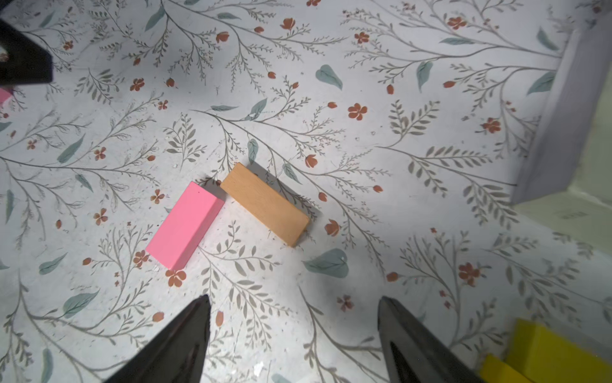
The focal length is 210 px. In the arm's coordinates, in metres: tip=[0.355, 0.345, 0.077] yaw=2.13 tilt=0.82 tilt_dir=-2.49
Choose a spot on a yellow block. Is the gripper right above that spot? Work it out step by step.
Yellow block: pixel (547, 358)
Spot straight below the gripper: (306, 295)
Error right in the picture ≈ 0.136 m
Error up in the picture ≈ -0.026 m
Picture right, in the arm's axes = (cos(yaw), sin(yaw)) = (cos(2.13), sin(2.13)) = (-0.531, 0.848)
Picture up, in the arm's axes = (-sin(yaw), cos(yaw)) = (-0.848, -0.531)
Move = error right × picture right + error up × picture up = 0.136 × (-0.531, 0.848) + (-0.026) × (-0.848, -0.531) = (-0.050, 0.129) m
New position = tip + move = (0.355, 0.345) + (-0.050, 0.129) = (0.305, 0.474) m
Length of the move = √((-0.050)² + 0.129²) = 0.138 m
Lined up (within 0.02 m)? 0.138 ≥ 0.02, so no
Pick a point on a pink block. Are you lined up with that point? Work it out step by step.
Pink block: pixel (175, 241)
Spot straight below the gripper: (306, 295)
Error right in the picture ≈ -0.099 m
Error up in the picture ≈ 0.034 m
Picture right, in the arm's axes = (cos(yaw), sin(yaw)) = (cos(2.13), sin(2.13)) = (-0.531, 0.848)
Picture up, in the arm's axes = (-sin(yaw), cos(yaw)) = (-0.848, -0.531)
Move = error right × picture right + error up × picture up = -0.099 × (-0.531, 0.848) + 0.034 × (-0.848, -0.531) = (0.024, -0.102) m
New position = tip + move = (0.355, 0.345) + (0.024, -0.102) = (0.379, 0.243) m
Length of the move = √(0.024² + (-0.102)²) = 0.105 m
Lined up (within 0.02 m)? 0.105 ≥ 0.02, so no
